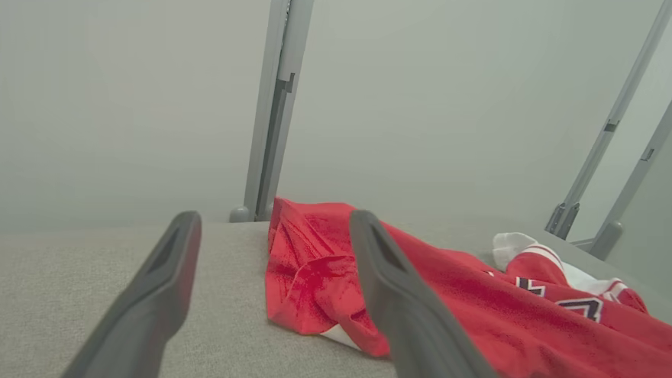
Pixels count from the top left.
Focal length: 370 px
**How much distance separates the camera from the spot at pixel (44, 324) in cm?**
21.4 centimeters

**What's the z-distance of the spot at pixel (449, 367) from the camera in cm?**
6.3 centimeters

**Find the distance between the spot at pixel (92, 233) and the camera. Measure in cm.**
34.5 centimeters

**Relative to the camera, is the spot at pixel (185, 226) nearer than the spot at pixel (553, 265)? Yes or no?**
yes

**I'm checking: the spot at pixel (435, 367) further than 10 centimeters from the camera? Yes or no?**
no

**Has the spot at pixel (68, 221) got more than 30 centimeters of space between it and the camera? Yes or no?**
yes

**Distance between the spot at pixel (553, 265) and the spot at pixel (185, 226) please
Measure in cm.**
36.5 centimeters

